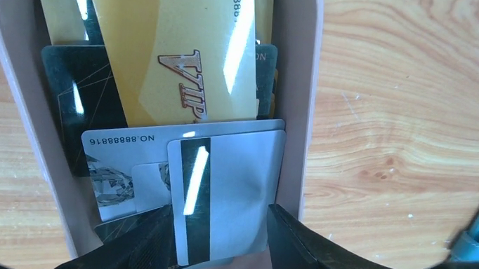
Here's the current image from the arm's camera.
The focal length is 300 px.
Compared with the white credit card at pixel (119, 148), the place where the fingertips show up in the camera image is lower.
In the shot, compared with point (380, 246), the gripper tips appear higher.
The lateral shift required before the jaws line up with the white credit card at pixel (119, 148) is 4 centimeters to the left.
